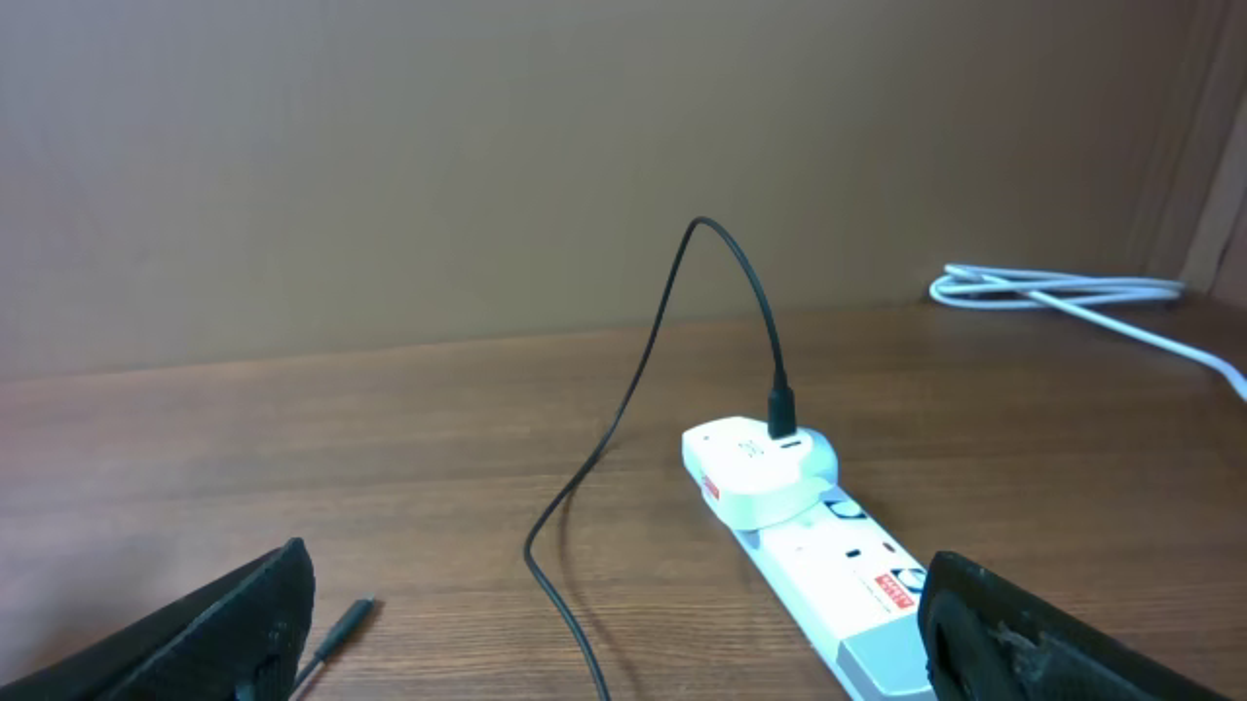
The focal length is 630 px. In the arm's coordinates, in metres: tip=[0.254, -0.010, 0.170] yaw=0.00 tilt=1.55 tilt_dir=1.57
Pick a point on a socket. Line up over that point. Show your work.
Socket: pixel (838, 567)
Where the gripper would land: below the picture
Offset right in the picture ~ 0.090 m
Offset up in the picture ~ 0.152 m
Picture right, in the arm's axes = (cos(yaw), sin(yaw)) = (cos(0.00), sin(0.00)) = (1.000, 0.000)
Picture up, in the arm's axes = (-sin(yaw), cos(yaw)) = (0.000, 1.000)
Move = offset right * picture right + offset up * picture up = 0.090 * (1.000, 0.000) + 0.152 * (0.000, 1.000) = (0.090, 0.152) m
Target = tip + move = (0.254, -0.010) + (0.090, 0.152) = (0.344, 0.142) m
Length of the move = sqrt(0.090**2 + 0.152**2) = 0.177 m
Already lined up (within 0.02 m)? 0.177 >= 0.02, so no
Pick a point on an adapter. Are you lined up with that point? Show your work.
Adapter: pixel (760, 468)
Where the gripper would land: below the picture
Offset right in the picture ~ 0.060 m
Offset up in the picture ~ 0.191 m
Picture right, in the arm's axes = (cos(yaw), sin(yaw)) = (cos(0.00), sin(0.00)) = (1.000, 0.000)
Picture up, in the arm's axes = (-sin(yaw), cos(yaw)) = (0.000, 1.000)
Move = offset right * picture right + offset up * picture up = 0.060 * (1.000, 0.000) + 0.191 * (0.000, 1.000) = (0.060, 0.191) m
Target = tip + move = (0.254, -0.010) + (0.060, 0.191) = (0.314, 0.181) m
Length of the move = sqrt(0.060**2 + 0.191**2) = 0.200 m
Lined up (within 0.02 m)? 0.200 >= 0.02, so no
